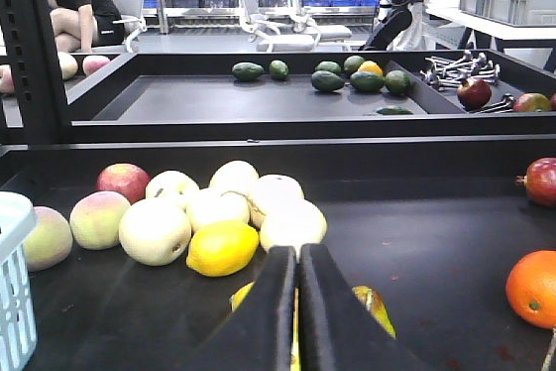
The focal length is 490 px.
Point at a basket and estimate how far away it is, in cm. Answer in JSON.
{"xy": [6, 213], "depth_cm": 45.8}
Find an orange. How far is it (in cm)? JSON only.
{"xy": [548, 286], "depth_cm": 48.5}
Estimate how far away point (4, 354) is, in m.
0.416
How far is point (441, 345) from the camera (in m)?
0.491
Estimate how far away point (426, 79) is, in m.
1.410
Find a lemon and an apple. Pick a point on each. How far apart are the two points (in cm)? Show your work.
Lemon: at (222, 248), depth ≈ 57.7 cm
Apple: at (49, 244), depth ≈ 59.8 cm
Gap across the image ≈ 21.2 cm
Depth gap = 59.8 - 57.7 = 2.1 cm
Straight-line distance = √(gap across the image² + depth gap²) = √(21.2² + 2.1²) = 21.3 cm
